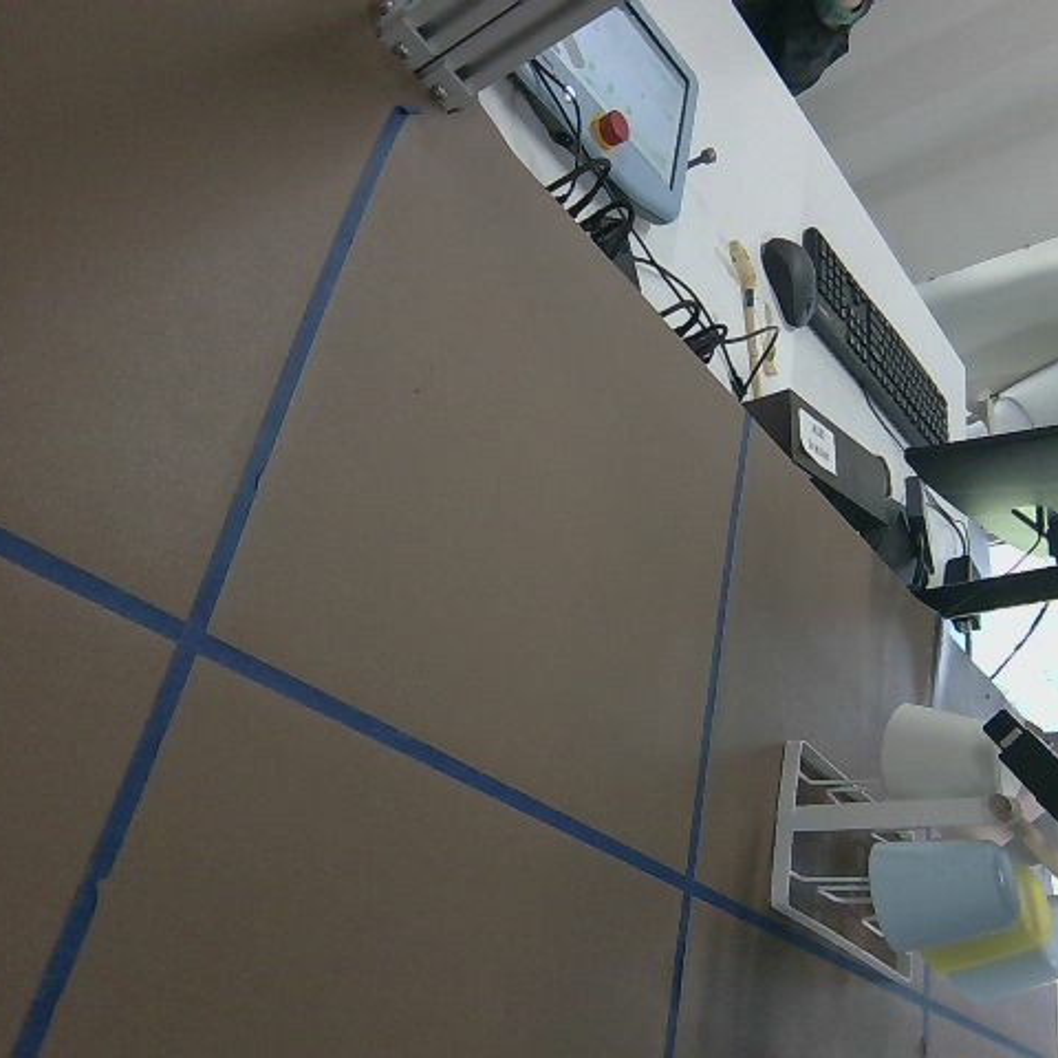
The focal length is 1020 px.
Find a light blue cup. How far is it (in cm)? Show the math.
Location: (940, 893)
Edges: (874, 898), (1018, 891)
Size in the image = sqrt((1018 - 874)^2 + (898 - 891)^2) = 144 px
True size ≈ 9.5 cm
Depth = focal length * true size / size in the image = 1020 * 9.5 / 144 = 67.3 cm
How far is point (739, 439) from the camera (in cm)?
86.2
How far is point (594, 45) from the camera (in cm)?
94.3
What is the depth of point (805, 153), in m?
1.39
